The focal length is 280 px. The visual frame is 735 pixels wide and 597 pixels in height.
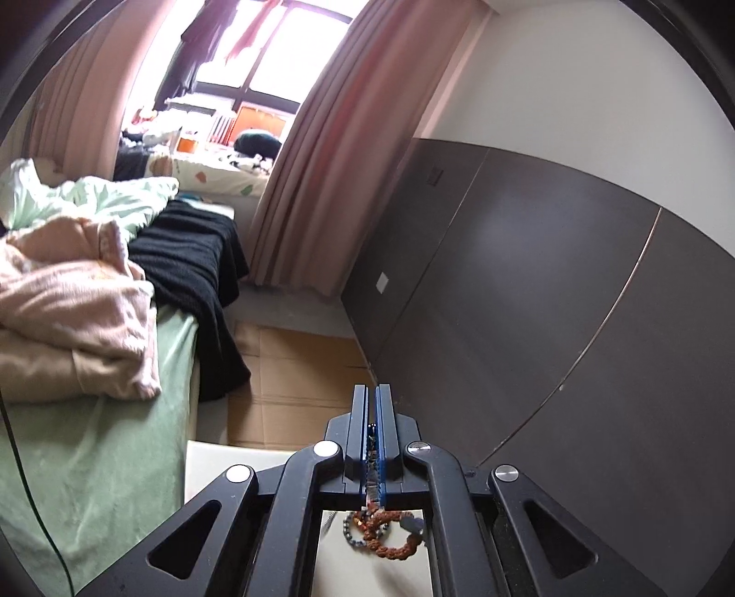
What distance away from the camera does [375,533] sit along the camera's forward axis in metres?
0.336

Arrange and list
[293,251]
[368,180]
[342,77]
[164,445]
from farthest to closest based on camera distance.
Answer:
[293,251] > [368,180] > [342,77] > [164,445]

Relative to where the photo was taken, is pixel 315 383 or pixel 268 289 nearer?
pixel 315 383

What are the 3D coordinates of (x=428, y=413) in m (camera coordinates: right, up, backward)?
(0.218, -0.351, -0.995)

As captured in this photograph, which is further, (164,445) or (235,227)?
(235,227)

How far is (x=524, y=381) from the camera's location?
68.6cm

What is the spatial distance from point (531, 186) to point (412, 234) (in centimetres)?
64.0

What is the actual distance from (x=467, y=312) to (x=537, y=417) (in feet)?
1.405

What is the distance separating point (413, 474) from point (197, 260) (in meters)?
0.864

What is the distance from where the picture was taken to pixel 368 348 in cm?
147.3

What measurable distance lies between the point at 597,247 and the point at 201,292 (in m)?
1.026

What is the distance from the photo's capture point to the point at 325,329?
1.550 m

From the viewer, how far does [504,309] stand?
31.22 inches

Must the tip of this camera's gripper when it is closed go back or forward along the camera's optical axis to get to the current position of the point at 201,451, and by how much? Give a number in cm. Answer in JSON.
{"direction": "forward", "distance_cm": 20.9}

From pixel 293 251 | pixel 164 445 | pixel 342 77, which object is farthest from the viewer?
pixel 293 251

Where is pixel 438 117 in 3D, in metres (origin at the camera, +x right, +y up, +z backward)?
(0.381, 1.132, -1.262)

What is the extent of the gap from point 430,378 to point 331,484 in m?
1.005

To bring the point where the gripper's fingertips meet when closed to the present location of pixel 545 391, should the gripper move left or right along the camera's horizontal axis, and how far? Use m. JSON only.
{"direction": "right", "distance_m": 0.460}

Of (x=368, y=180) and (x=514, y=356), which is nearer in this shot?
(x=514, y=356)

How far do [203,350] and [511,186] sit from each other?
109.8 cm

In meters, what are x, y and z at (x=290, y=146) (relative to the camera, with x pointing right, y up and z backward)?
(-0.394, 0.856, -1.175)

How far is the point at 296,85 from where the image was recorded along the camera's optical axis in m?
1.720

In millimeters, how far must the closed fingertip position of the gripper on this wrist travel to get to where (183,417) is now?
445

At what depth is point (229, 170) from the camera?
1248mm

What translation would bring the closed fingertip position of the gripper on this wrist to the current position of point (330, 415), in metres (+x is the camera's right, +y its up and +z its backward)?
(-0.154, -0.345, -0.938)

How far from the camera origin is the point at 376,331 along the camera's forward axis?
4.685 feet

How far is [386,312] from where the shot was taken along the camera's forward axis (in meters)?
1.380
